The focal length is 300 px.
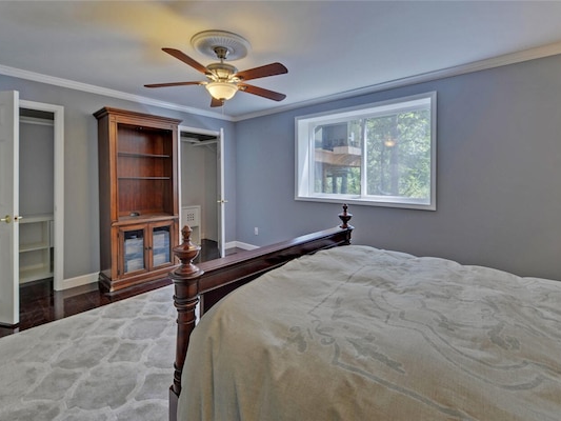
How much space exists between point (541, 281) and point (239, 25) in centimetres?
251

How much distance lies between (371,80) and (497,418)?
11.1 ft

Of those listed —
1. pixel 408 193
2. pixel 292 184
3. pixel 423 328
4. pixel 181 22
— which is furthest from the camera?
pixel 292 184

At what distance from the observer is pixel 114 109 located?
3.48 m

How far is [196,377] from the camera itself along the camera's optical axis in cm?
111

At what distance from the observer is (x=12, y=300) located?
2721 millimetres

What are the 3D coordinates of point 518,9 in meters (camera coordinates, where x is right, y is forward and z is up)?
(1.61, 2.01, 1.35)

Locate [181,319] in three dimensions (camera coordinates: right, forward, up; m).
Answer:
(-0.44, 1.35, -0.48)

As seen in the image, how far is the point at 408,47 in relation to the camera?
2587 mm

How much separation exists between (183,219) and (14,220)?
307 centimetres

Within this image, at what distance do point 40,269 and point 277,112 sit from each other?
4016 millimetres

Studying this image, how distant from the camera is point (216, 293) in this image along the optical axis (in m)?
1.55

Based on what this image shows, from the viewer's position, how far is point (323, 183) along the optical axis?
4521 mm

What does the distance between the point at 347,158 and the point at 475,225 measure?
70.2 inches

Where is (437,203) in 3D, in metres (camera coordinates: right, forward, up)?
(1.71, 3.27, 0.08)

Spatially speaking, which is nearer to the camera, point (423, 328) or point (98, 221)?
point (423, 328)

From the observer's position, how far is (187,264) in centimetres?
135

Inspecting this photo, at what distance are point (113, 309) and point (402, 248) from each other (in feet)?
10.4

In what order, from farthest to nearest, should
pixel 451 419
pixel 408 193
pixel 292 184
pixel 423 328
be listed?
1. pixel 292 184
2. pixel 408 193
3. pixel 423 328
4. pixel 451 419

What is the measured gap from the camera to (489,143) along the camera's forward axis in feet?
9.58

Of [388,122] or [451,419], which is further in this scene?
[388,122]

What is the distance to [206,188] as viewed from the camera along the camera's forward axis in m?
6.15

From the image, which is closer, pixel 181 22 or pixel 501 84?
pixel 181 22
